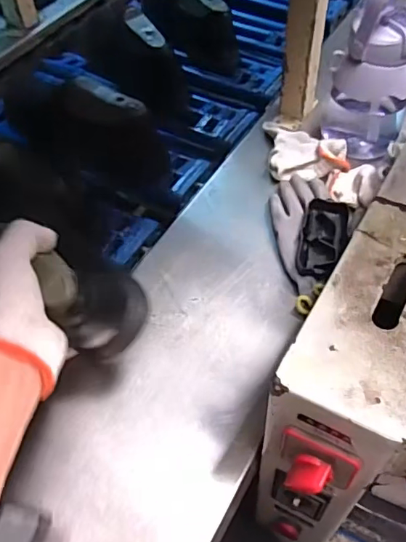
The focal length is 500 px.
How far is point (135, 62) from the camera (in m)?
0.751
